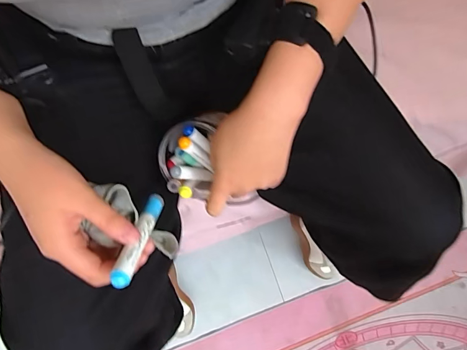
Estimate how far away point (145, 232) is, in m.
0.302
